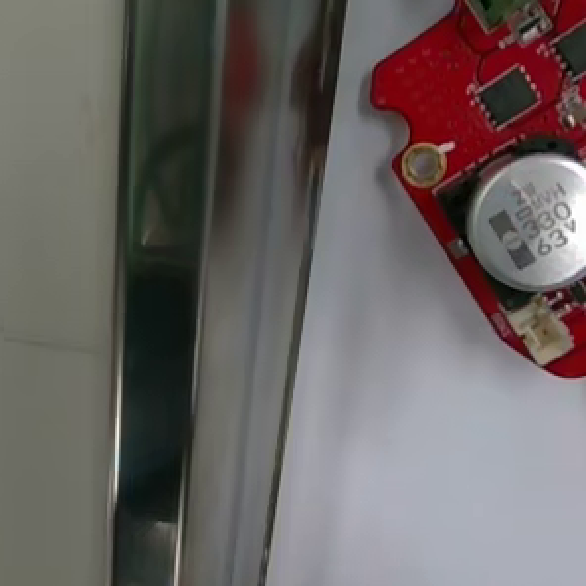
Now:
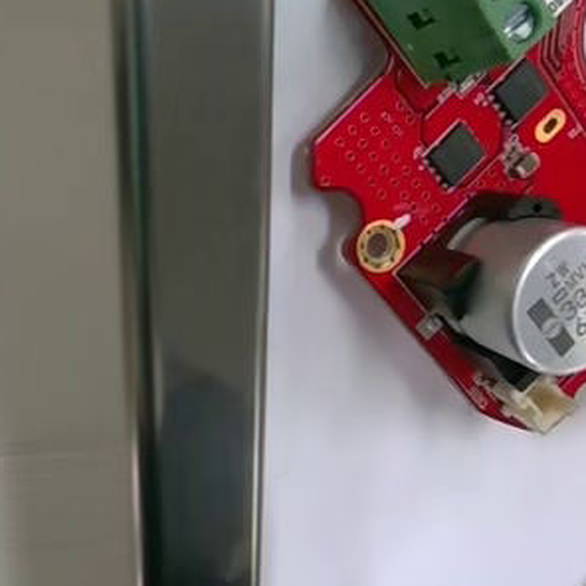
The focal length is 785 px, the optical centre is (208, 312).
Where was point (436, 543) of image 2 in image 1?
out of view
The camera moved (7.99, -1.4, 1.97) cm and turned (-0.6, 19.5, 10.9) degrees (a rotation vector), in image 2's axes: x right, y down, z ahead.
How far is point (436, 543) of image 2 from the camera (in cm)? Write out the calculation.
Same point in image 1: out of view, so can't triangulate
Estimated depth ≈ 15.2 cm
